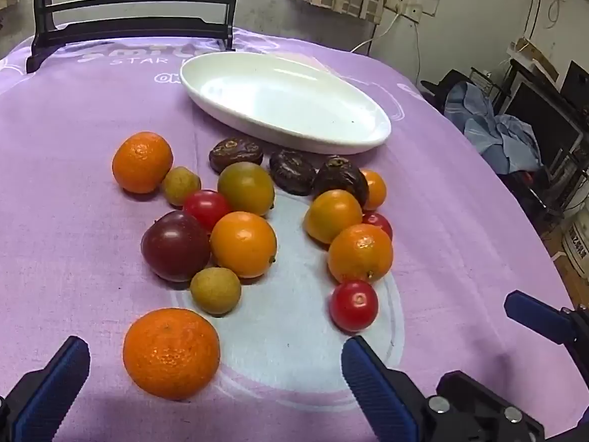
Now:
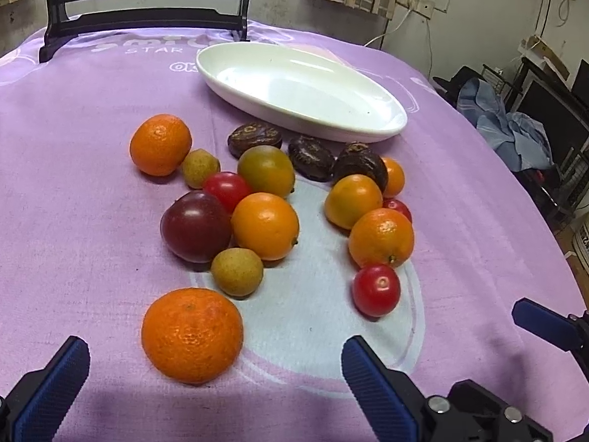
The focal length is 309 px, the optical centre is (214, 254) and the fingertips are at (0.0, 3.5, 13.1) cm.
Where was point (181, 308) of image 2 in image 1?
[159, 330]
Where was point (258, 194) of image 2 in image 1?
[236, 213]
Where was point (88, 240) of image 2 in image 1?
[72, 259]
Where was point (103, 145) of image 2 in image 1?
[87, 161]
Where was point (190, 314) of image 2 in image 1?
[167, 335]
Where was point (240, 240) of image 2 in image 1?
[218, 259]
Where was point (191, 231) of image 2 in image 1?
[170, 253]
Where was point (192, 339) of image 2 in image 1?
[169, 360]
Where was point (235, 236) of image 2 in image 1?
[214, 255]
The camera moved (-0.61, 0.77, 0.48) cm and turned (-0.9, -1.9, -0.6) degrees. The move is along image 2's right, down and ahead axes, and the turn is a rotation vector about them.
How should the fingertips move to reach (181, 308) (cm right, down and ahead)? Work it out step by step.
In image 1: (159, 330)
Lens distortion: too large to triangulate
Depth by eye ≈ 12.3 cm
Right of the camera = (x − centre x) × depth / focal length = (181 − 214) × 12.3 / 309 = -1.3 cm
Down from the camera = (y − centre y) × depth / focal length = (308 − 254) × 12.3 / 309 = 2.1 cm
Offset = (right, down, depth) − fingertips = (-1.3, 2.1, 12.3) − (0.0, 3.5, 13.1) = (-1.3, -1.4, -0.8) cm
Between the fingers? maybe
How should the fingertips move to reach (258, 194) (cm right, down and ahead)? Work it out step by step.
In image 1: (236, 213)
Lens distortion: too large to triangulate
Depth by eye ≈ 17.0 cm
Right of the camera = (x − centre x) × depth / focal length = (258 − 214) × 17.0 / 309 = 2.4 cm
Down from the camera = (y − centre y) × depth / focal length = (194 − 254) × 17.0 / 309 = -3.3 cm
Offset = (right, down, depth) − fingertips = (2.4, -3.3, 17.0) − (0.0, 3.5, 13.1) = (2.4, -6.8, 3.9) cm
Between the fingers? no
